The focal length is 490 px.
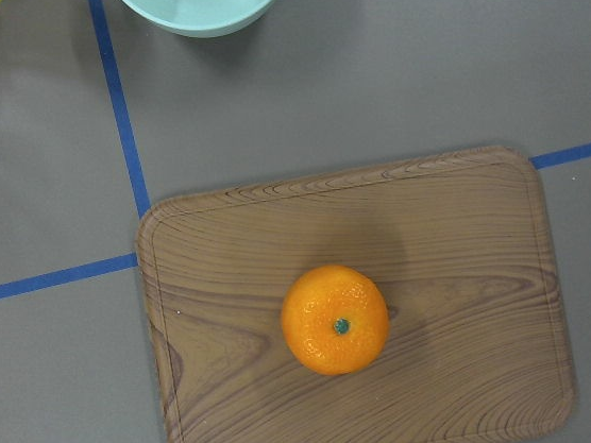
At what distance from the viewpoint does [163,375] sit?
1.147ft

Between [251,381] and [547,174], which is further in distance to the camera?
[547,174]

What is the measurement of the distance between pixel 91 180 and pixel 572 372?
0.382 metres

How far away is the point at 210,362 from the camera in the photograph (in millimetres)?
351

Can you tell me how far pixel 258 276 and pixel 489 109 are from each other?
0.216 meters

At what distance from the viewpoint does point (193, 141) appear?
1.210ft

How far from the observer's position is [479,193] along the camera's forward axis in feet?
1.198

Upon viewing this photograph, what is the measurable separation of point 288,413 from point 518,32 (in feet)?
1.104

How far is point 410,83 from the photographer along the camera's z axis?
14.97 inches

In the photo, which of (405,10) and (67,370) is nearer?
(67,370)

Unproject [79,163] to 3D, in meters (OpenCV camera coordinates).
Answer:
(-0.161, -0.043, 0.364)

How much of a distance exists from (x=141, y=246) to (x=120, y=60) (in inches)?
5.60

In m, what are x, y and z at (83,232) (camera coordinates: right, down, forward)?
(-0.156, 0.008, 0.360)

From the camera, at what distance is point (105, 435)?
353 mm

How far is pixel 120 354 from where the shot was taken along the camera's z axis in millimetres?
357

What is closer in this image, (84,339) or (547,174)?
(84,339)

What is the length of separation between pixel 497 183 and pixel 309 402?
0.210 m

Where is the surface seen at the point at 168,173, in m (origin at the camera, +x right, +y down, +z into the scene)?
(-0.095, -0.036, 0.366)

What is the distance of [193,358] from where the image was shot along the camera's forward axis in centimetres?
35.1

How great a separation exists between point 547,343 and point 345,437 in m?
0.162

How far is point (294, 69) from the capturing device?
1.235 ft
